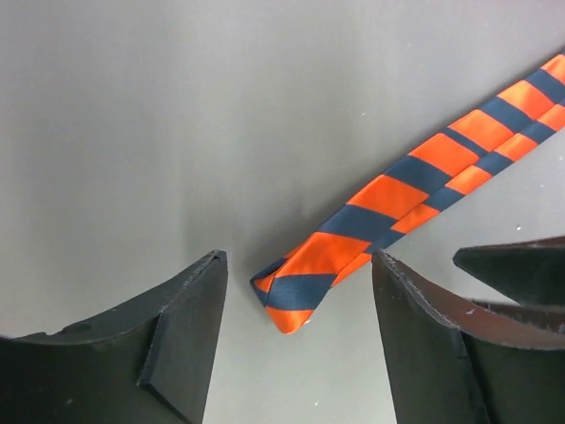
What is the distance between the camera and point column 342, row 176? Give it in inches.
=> 9.1 in
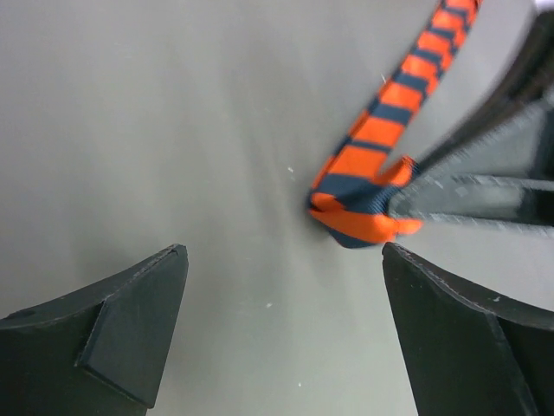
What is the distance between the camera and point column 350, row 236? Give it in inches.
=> 7.9 in
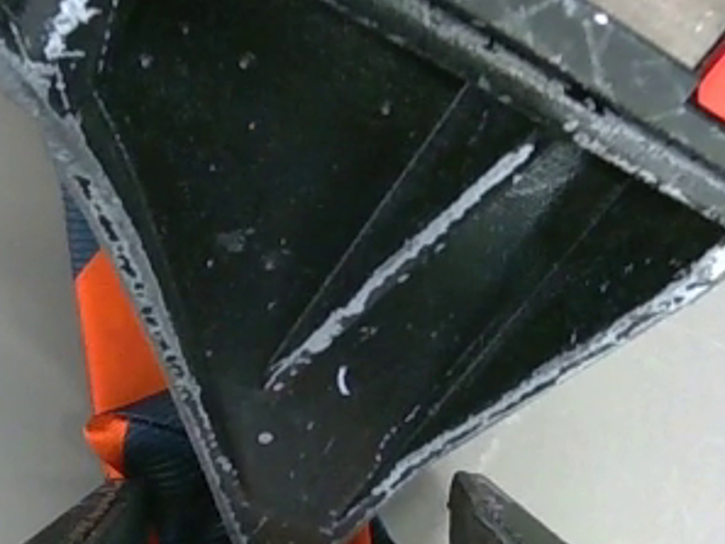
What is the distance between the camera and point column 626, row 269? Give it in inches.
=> 3.6 in
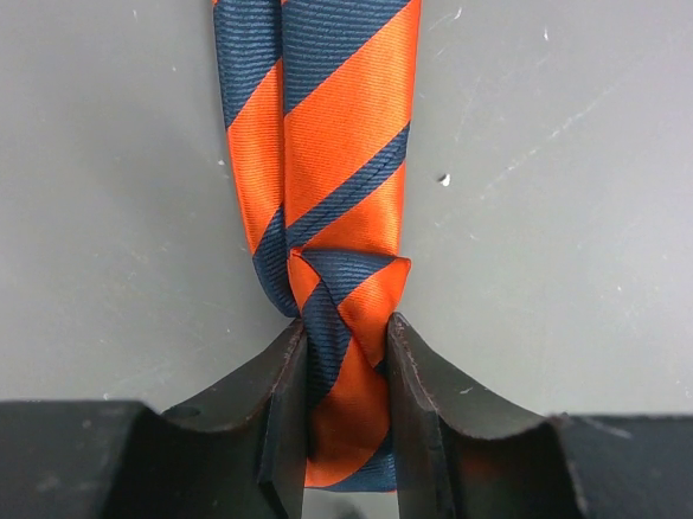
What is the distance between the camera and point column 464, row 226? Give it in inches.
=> 5.8 in
